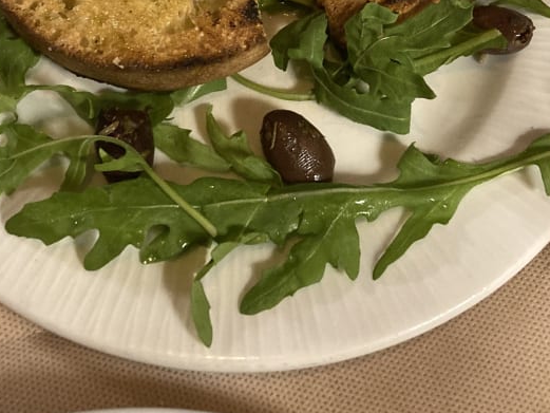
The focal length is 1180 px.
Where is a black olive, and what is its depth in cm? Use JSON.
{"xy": [129, 133], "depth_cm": 36.4}
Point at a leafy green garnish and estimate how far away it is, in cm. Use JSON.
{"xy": [272, 219], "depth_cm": 35.3}
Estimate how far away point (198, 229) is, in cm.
35.2
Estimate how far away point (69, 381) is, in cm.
34.9
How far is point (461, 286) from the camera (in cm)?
35.1
